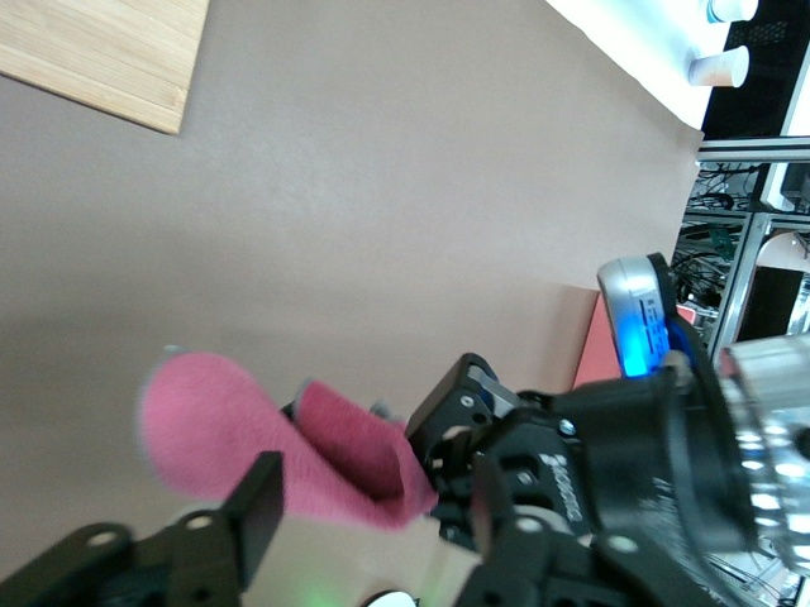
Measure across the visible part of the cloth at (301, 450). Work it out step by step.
True span ≈ 12.1 cm
Opposite edges: (138, 407), (429, 485)
Span in the image = √((429 - 138)² + (485 - 407)²) = 301 px
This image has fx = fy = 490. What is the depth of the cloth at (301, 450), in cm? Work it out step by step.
Distance = focal length · true span / span in the image = 490 · 12.1 / 301 = 19.7 cm
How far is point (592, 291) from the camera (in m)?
0.983
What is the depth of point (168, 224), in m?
0.467
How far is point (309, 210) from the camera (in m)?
0.556
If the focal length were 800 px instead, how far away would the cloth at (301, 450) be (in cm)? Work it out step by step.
Distance = focal length · true span / span in the image = 800 · 12.1 / 301 = 32.2 cm
